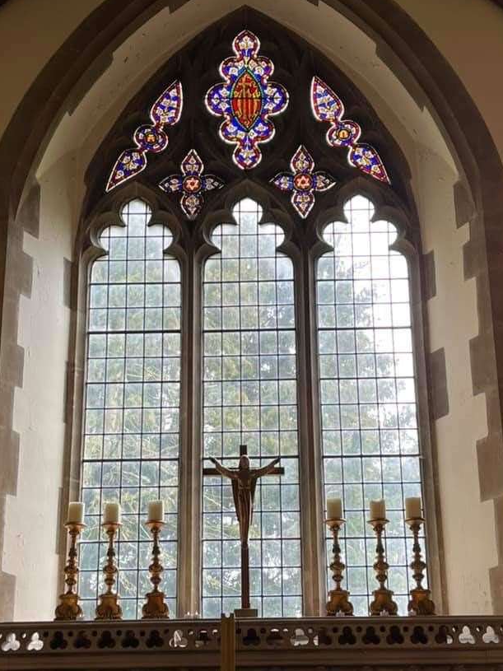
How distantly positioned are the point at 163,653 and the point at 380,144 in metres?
5.95

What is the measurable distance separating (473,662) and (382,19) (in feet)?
19.4

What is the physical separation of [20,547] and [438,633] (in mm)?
3607

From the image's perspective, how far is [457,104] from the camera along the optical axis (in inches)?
410

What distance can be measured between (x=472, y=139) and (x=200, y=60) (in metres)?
3.23

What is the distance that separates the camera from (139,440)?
10.8 m

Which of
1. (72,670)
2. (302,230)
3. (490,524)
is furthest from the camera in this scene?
(302,230)

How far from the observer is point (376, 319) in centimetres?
1116

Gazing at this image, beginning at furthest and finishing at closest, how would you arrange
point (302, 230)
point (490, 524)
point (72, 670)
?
point (302, 230), point (490, 524), point (72, 670)

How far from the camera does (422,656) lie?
774 centimetres

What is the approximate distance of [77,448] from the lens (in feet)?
35.2

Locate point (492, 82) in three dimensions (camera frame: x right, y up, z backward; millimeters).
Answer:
(2182, 2287, -10530)

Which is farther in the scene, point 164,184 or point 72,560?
point 164,184

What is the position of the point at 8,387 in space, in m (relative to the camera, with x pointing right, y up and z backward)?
(-2.02, -0.43, -9.72)

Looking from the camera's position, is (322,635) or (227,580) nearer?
(322,635)

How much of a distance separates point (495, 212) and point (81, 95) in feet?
13.1

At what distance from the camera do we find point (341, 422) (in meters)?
10.8

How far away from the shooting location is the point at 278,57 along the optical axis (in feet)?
39.6

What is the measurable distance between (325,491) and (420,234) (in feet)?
8.94

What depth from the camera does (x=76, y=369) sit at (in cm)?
1099

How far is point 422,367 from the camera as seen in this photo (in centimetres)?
1086

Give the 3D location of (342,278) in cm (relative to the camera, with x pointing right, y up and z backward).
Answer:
(89, 55, -1133)

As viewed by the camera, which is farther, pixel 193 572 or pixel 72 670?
pixel 193 572
